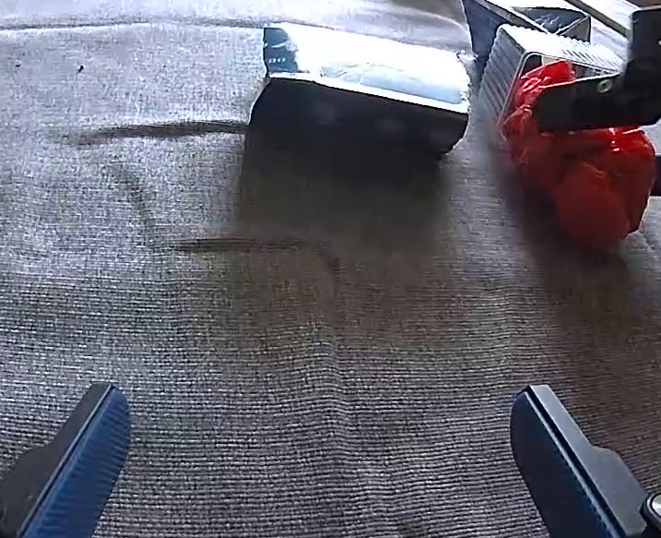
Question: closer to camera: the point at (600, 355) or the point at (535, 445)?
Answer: The point at (535, 445)

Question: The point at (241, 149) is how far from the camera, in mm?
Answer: Approximately 218 millimetres

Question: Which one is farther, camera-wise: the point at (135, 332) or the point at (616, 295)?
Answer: The point at (616, 295)

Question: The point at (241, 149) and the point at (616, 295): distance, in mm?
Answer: Approximately 158 millimetres

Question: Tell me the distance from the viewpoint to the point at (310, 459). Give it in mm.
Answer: Approximately 136 millimetres

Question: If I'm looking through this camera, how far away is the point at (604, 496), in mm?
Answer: Approximately 78 millimetres

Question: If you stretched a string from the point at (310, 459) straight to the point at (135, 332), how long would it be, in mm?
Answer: Approximately 59 millimetres

